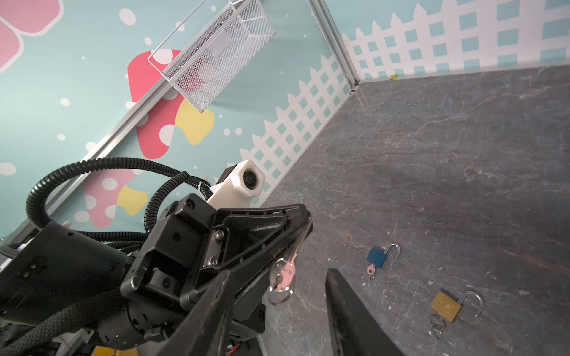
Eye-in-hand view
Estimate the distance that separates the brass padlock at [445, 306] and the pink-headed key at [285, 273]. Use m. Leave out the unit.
0.27
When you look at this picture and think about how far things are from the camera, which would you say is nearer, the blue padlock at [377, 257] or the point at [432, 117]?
blue padlock at [377, 257]
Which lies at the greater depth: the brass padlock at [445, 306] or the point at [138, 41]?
point at [138, 41]
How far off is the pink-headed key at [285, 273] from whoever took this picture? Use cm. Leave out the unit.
13
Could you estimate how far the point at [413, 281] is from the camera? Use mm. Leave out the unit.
301
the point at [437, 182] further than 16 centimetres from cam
yes
